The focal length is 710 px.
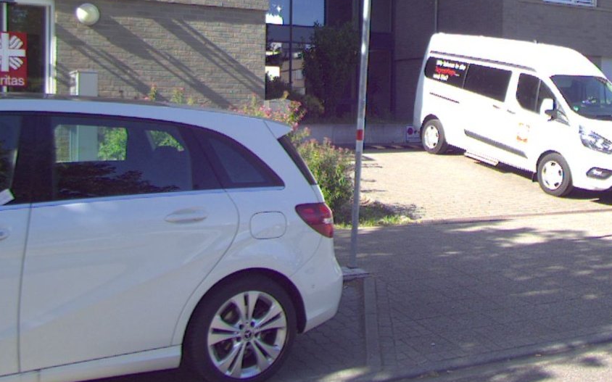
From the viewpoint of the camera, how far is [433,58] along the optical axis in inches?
552

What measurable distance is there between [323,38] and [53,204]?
573 inches

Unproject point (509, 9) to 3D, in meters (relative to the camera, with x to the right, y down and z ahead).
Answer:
(5.07, -4.33, 17.09)

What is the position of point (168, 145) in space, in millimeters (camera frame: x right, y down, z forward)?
(-744, -245, 4000)

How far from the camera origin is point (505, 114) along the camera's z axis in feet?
40.0

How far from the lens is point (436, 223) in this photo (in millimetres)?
8838

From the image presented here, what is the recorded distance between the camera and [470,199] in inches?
409

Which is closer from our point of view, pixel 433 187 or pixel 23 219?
pixel 23 219

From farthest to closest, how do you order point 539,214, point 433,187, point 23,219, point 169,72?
point 169,72, point 433,187, point 539,214, point 23,219

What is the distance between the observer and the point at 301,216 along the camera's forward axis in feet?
14.0

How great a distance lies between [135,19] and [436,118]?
5901 millimetres

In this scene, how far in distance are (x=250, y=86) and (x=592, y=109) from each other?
18.8ft

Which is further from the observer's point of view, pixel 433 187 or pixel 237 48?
pixel 237 48

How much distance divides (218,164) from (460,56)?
10214 mm

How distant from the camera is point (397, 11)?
69.5 feet

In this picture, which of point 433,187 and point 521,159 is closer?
point 433,187

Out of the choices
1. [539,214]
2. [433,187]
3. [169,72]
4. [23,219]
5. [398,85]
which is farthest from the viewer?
[398,85]

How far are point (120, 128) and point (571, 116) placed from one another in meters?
8.91

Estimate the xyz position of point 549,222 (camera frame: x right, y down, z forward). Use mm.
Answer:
(3177, 392, 9117)

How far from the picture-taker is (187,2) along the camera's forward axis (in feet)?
38.9

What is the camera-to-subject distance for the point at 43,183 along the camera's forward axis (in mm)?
3606

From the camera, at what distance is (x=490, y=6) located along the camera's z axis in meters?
17.2

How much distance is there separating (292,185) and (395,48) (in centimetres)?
1781
